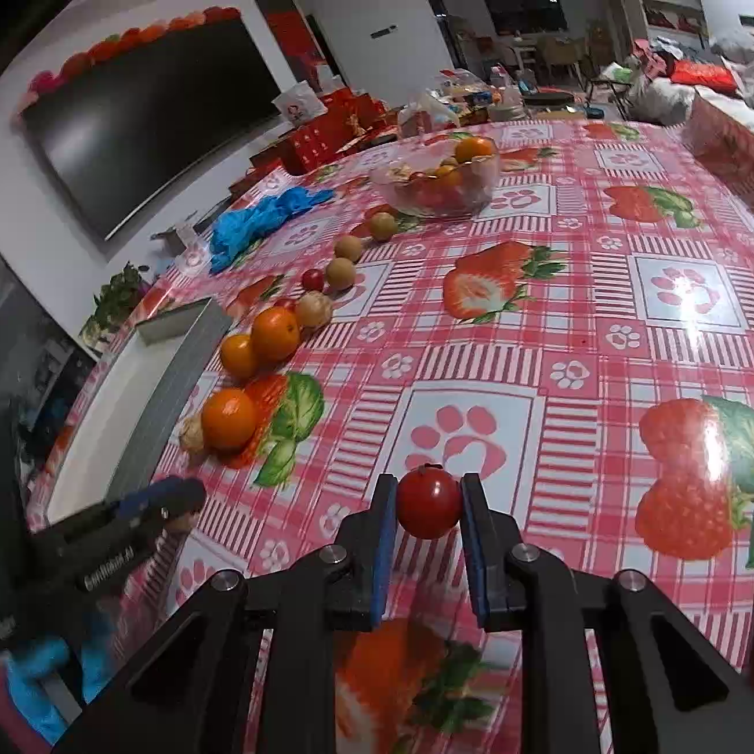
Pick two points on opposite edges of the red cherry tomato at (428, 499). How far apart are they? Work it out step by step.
Real size: about 2.5 cm
Edge pixels: (428, 464), (428, 539)
Size in the image = 539 - 464 = 75 px
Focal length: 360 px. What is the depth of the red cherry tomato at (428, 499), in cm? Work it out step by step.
Depth = focal length * real size / size in the image = 360 * 2.5 / 75 = 12.0 cm
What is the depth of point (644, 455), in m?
0.133
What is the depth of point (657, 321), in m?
0.167
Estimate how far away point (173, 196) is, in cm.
144.9
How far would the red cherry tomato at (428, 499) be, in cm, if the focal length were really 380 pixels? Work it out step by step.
Depth = focal length * real size / size in the image = 380 * 2.5 / 75 = 12.7 cm
